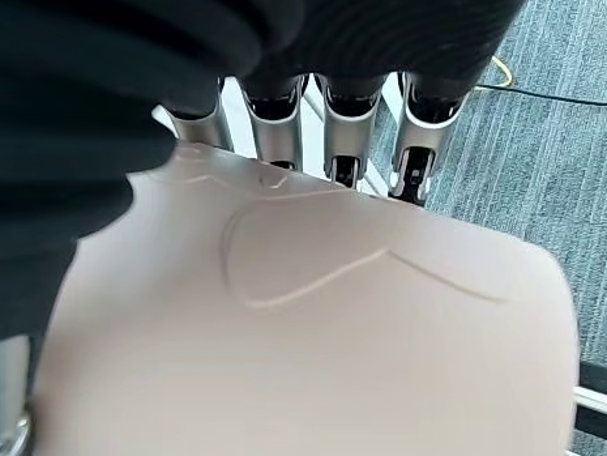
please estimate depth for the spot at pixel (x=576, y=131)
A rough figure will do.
63 cm.
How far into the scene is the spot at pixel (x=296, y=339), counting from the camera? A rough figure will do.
9 cm.
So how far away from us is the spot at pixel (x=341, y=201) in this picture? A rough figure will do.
10 cm.
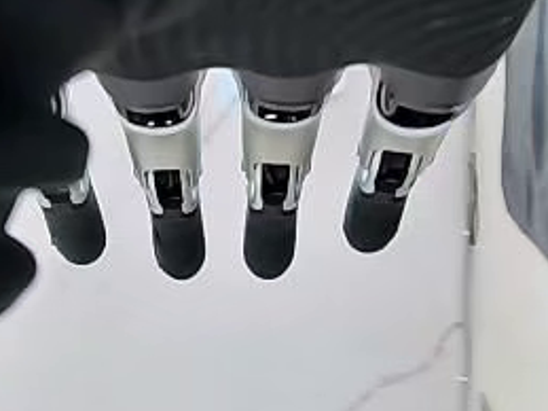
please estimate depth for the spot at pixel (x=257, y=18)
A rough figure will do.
8 cm.
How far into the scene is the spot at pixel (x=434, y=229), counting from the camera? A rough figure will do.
90 cm.
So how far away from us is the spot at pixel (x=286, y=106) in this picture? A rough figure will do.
14 cm.
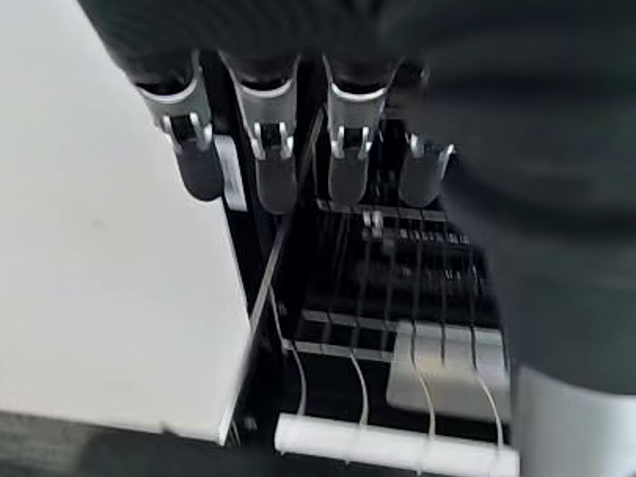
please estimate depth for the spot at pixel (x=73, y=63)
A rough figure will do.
28 cm.
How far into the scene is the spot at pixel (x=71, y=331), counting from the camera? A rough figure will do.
49 cm.
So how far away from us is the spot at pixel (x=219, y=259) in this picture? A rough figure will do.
37 cm.
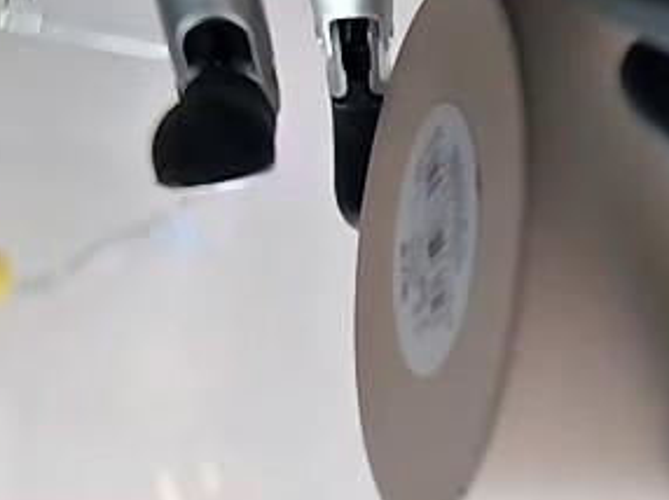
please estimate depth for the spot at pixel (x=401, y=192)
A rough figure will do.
12 cm.
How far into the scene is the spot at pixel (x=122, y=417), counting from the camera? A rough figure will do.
97 cm.
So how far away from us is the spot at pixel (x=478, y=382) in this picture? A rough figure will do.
9 cm.
